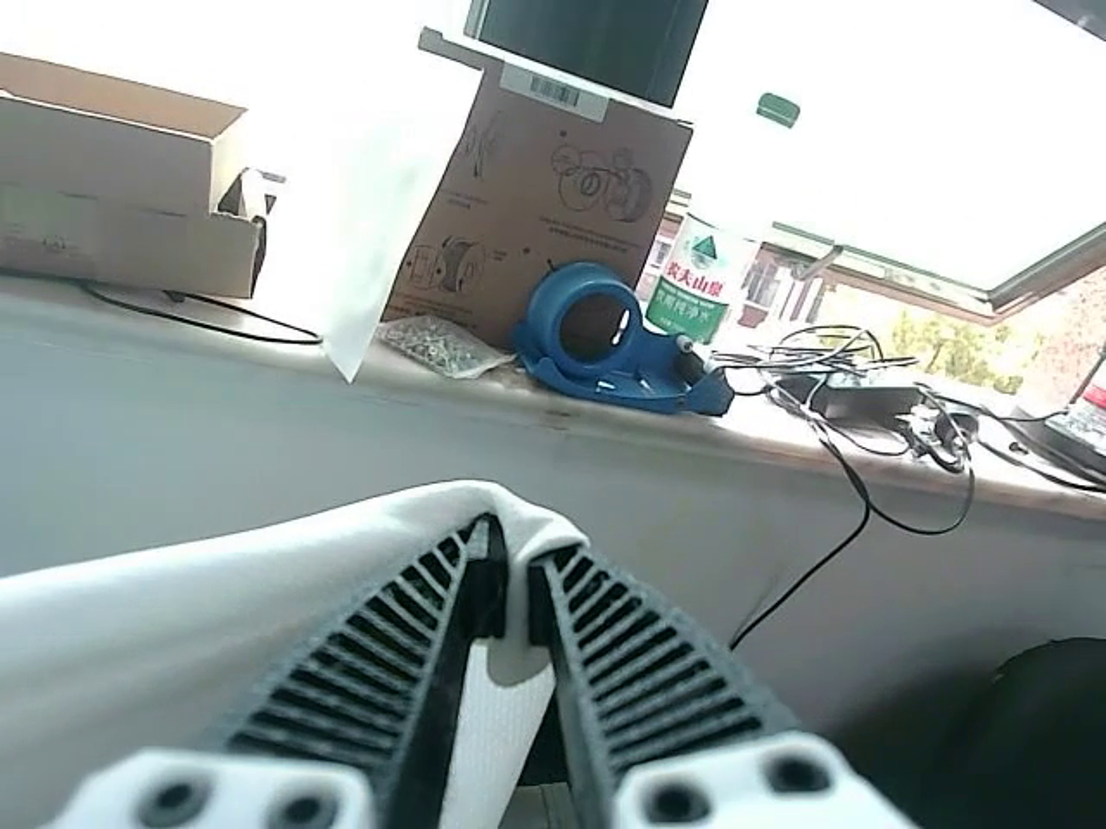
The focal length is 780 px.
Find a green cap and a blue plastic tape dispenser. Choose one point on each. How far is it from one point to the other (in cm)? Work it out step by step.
Green cap: at (780, 111), depth ≈ 61.7 cm
Blue plastic tape dispenser: at (605, 356), depth ≈ 59.3 cm
Difference in the image plane ≈ 23.8 cm
Depth difference = 61.7 - 59.3 = 2.4 cm
Total distance = √(difference in the image plane² + depth difference²) = √(23.8² + 2.4²) = 23.9 cm
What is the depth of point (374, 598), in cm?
11.0
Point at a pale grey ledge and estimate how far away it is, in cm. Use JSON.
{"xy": [260, 341], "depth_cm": 49.3}
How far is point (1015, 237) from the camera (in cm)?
103.4
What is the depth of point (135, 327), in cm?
46.5
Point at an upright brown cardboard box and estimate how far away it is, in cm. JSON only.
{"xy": [534, 206], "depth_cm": 55.8}
